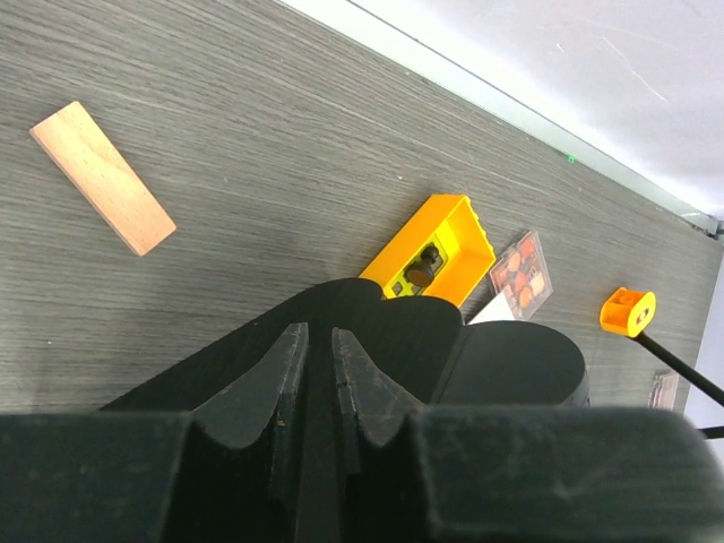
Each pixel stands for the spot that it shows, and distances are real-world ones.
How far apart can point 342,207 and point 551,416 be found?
30.1cm

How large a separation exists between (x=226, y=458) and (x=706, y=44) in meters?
0.385

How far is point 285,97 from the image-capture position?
0.291 m

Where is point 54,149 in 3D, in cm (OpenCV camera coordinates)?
(-13.9, -5.5, 21.1)

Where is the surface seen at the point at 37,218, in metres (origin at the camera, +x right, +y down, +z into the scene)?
(-0.154, -0.025, 0.220)

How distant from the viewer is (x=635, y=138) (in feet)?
1.621

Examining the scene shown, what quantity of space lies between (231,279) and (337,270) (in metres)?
0.078

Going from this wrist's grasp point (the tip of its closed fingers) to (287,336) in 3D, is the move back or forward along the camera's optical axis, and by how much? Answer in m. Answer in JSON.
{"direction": "back", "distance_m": 0.021}

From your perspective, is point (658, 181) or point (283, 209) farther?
point (658, 181)

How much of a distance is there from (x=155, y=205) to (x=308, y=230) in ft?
0.338

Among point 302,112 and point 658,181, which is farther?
point 658,181

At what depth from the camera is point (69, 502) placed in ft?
0.093

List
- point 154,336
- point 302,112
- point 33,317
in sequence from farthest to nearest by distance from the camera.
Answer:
point 302,112 > point 154,336 > point 33,317

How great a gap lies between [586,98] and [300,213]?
27.7 cm

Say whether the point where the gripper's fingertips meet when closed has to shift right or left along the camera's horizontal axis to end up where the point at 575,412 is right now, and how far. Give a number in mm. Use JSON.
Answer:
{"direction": "right", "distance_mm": 29}

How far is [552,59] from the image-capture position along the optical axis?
367 mm

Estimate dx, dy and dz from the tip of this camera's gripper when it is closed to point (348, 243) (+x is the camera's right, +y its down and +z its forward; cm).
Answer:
(0.4, -3.8, 18.9)

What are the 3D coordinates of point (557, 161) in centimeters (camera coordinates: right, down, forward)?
(18.3, -10.4, 47.7)

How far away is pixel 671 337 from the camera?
0.713 m

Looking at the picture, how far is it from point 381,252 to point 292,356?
0.816 feet

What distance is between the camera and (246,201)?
28.6 cm

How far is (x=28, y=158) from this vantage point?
214 millimetres

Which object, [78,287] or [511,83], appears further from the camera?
[511,83]

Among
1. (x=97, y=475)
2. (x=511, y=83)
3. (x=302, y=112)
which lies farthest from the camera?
(x=511, y=83)

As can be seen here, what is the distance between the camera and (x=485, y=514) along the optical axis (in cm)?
3.0

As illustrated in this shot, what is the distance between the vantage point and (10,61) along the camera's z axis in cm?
20.5

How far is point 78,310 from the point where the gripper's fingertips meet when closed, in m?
0.157
